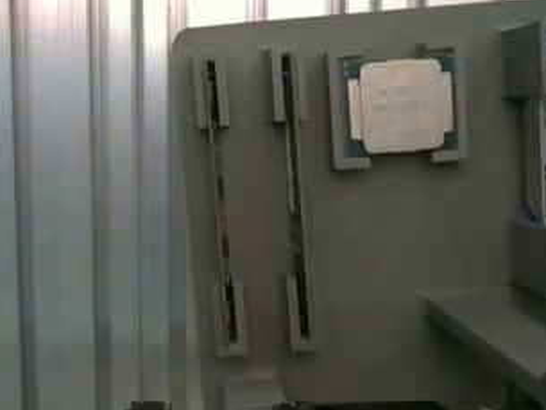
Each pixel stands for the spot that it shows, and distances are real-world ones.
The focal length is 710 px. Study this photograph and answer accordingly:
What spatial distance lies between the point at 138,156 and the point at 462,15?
17.5 cm

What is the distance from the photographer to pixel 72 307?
0.358m

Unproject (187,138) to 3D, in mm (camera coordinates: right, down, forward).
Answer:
(-43, -33, 347)

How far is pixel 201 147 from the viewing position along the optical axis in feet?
1.136

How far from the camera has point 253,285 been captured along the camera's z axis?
0.355 metres

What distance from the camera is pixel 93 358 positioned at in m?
0.362

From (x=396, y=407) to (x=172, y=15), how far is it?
0.719 ft

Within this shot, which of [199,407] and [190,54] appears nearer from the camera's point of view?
[190,54]

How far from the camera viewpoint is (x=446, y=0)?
0.363 meters

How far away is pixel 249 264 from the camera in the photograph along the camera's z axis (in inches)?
13.96

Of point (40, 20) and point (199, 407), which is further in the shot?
point (199, 407)

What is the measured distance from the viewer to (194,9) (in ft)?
1.153

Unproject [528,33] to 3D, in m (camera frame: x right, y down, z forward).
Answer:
(0.114, -0.078, 0.334)

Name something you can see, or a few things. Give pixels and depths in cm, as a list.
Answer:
- holder (366, 290): 36.4 cm
- processor (403, 106): 34.5 cm

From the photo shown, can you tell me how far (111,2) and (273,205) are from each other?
0.130 m

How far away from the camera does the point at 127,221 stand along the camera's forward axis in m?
0.358

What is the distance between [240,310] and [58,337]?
0.101 m
